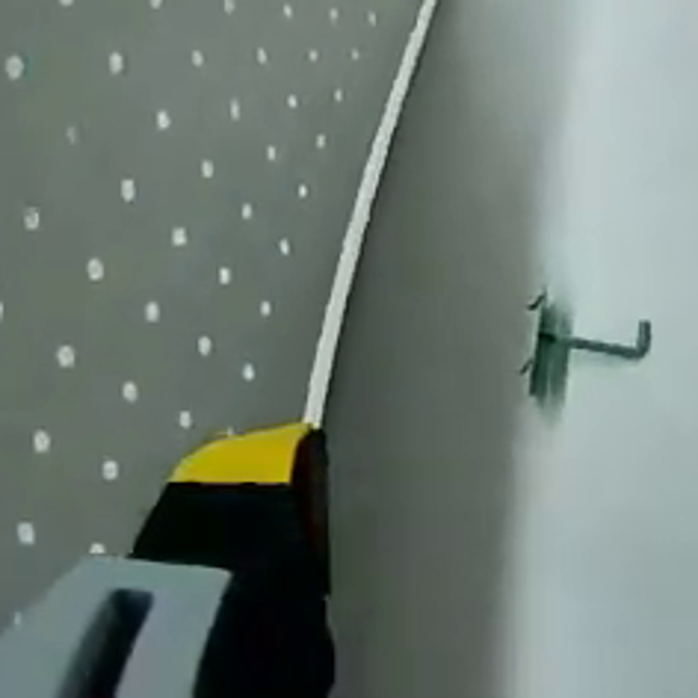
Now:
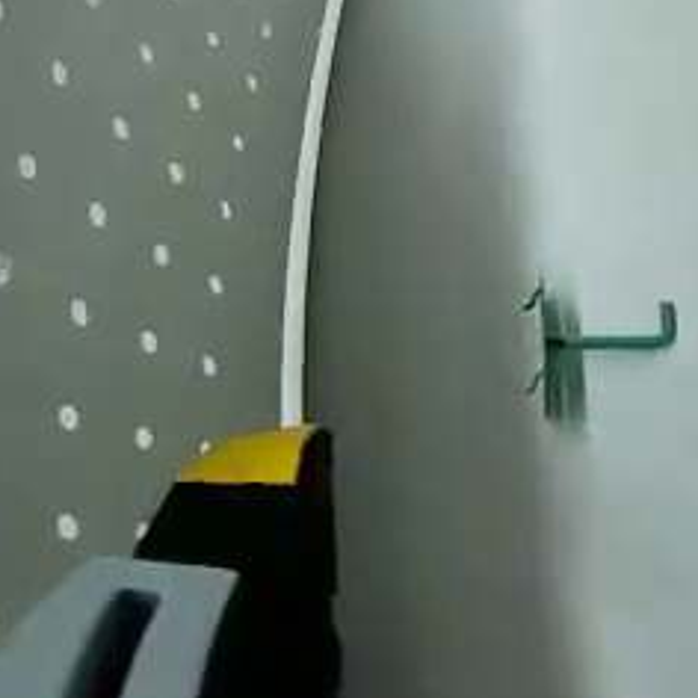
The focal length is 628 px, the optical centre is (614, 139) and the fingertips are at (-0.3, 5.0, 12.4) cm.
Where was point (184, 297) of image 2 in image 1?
[207, 288]
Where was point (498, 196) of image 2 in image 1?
[524, 220]
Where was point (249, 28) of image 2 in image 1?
[301, 51]
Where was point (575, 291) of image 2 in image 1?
[572, 300]
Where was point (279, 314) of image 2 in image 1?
[316, 332]
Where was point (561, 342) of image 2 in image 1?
[553, 338]
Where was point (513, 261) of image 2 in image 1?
[525, 271]
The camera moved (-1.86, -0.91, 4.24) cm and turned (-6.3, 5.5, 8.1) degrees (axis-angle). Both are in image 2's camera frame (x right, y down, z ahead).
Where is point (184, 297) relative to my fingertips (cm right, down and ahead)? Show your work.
Same point in image 1: (207, 288)
Lens distortion: too large to triangulate
Depth by eye ≈ 14.5 cm
Right of the camera ≈ -12.3 cm
Down from the camera ≈ 4.5 cm
From the fingertips = (right, down, depth) - fingertips = (-12.3, 4.5, 14.5) - (-0.3, 5.0, 12.4) = (-12.0, -0.5, 2.1) cm
Between the fingers? no
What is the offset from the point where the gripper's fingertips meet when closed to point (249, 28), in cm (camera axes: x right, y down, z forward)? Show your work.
Same point in image 1: (301, 51)
Lens distortion: too large to triangulate
Depth by eye ≈ 20.3 cm
Right of the camera ≈ -13.6 cm
Down from the camera ≈ -4.2 cm
From the fingertips = (right, down, depth) - fingertips = (-13.6, -4.2, 20.3) - (-0.3, 5.0, 12.4) = (-13.3, -9.2, 7.9) cm
Between the fingers? no
